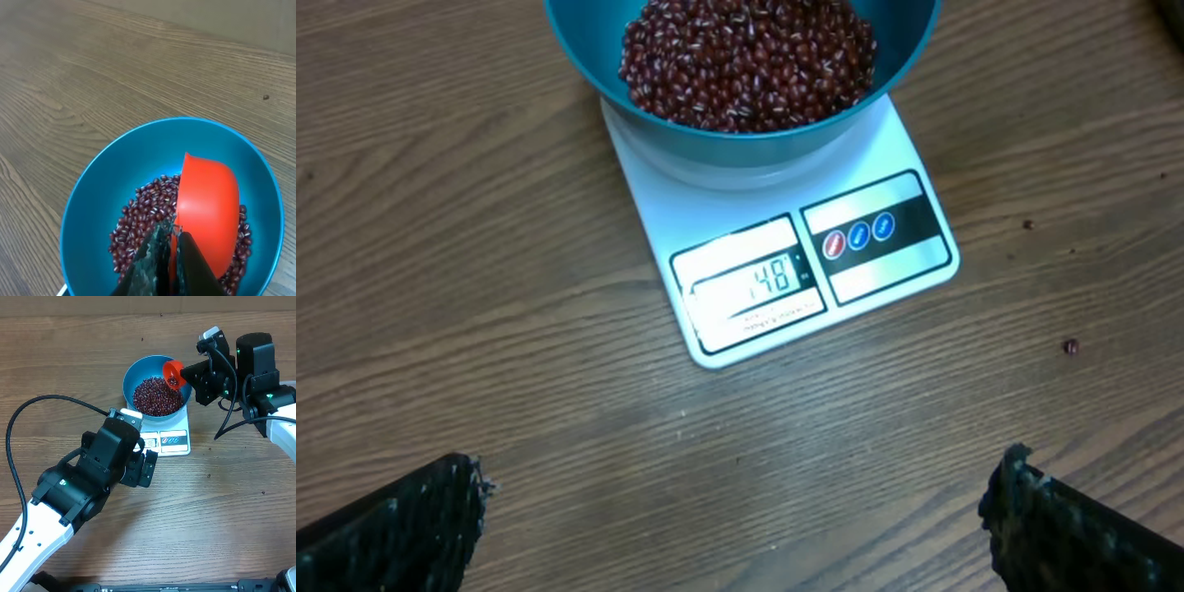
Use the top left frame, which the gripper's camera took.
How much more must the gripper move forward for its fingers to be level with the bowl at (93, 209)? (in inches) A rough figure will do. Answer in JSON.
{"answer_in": 5}
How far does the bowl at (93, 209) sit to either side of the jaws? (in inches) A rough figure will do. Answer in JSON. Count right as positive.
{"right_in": -3}
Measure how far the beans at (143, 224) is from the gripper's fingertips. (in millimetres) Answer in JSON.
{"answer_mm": 155}
